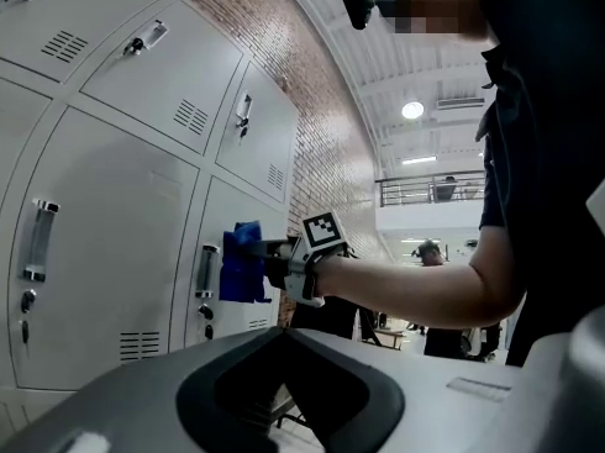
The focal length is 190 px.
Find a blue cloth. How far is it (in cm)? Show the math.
Location: (242, 272)
Opposite edges: (222, 264), (262, 261)
Span in pixels = √((262 − 222)² + (264 − 261)²) = 40 px
Actual span ≈ 7.5 cm
Depth = focal length × actual span / span in pixels = 190 × 7.5 / 40 = 35.6 cm
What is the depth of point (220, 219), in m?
0.387
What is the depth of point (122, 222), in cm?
23.3
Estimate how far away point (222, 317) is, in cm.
38.0
